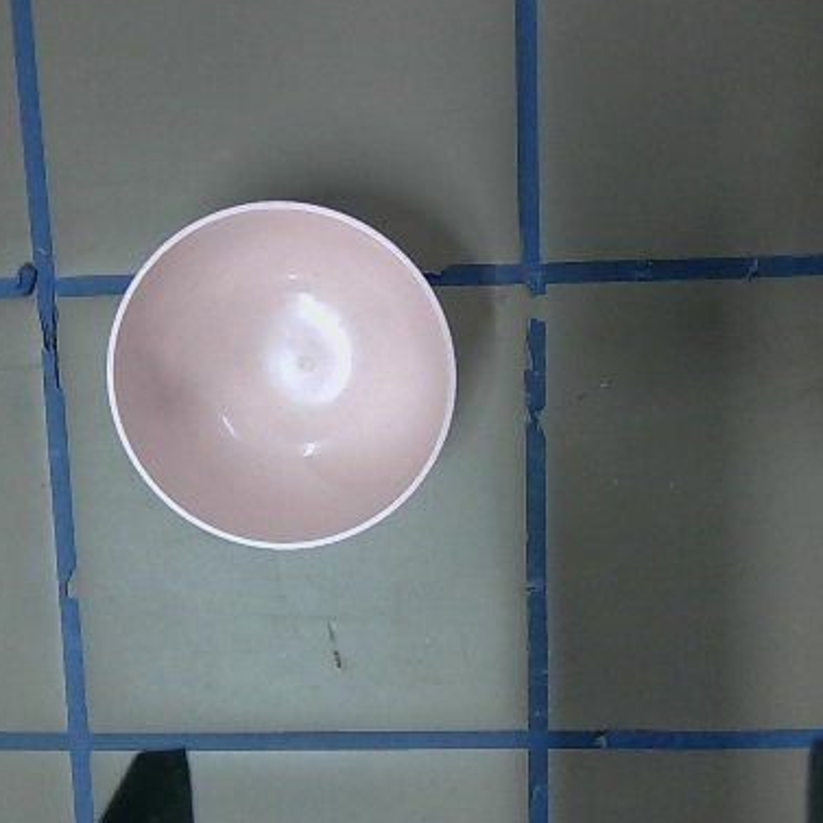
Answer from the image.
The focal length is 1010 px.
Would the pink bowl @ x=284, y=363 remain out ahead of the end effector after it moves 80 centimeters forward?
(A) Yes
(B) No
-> B
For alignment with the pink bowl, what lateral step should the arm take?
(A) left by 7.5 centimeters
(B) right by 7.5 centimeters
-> A
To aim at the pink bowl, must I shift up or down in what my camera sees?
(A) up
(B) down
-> A
